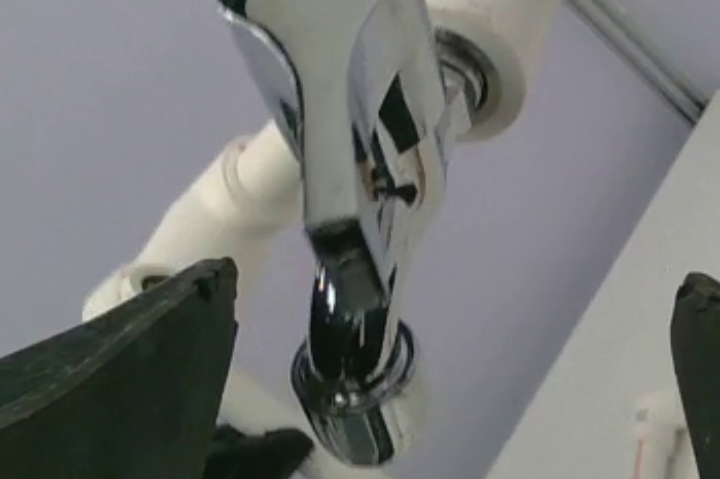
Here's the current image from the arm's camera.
My fingers vs the chrome faucet: how far apart, left to right in cm? left by 1.8 centimetres
